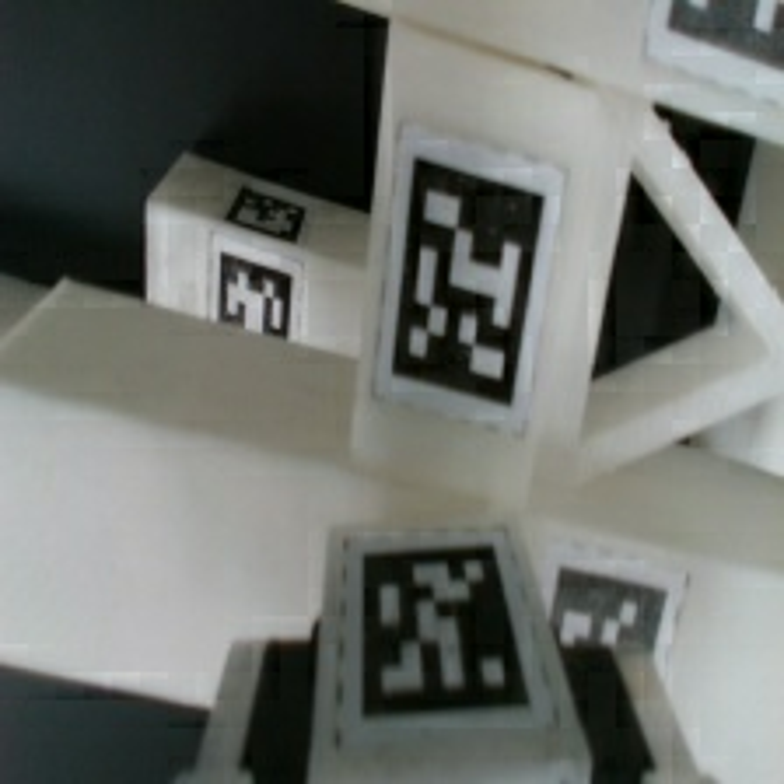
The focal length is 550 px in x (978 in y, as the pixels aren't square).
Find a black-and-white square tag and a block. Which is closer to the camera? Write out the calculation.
Black-and-white square tag: at (470, 225), depth: about 8.5 cm
Block: at (229, 246), depth: about 15.5 cm
Compare the depths: 8.5 < 15.5
Closer to the camera: black-and-white square tag
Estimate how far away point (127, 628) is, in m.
0.096
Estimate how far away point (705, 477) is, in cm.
11.6
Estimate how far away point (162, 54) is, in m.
0.172
